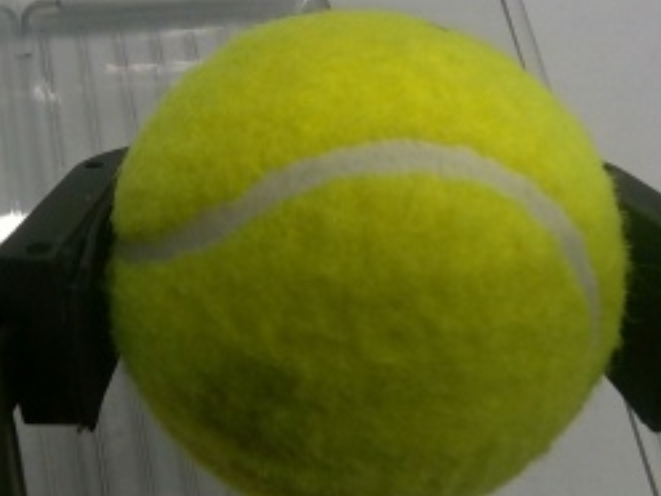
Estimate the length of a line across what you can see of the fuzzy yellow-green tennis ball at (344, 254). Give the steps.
True size ~ 6.4 cm
Opposite edges: (113, 254), (627, 254)
Size in the image = 627 - 113 = 514 px
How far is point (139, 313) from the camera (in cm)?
7.0
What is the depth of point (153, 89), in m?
0.169
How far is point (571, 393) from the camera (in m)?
0.065
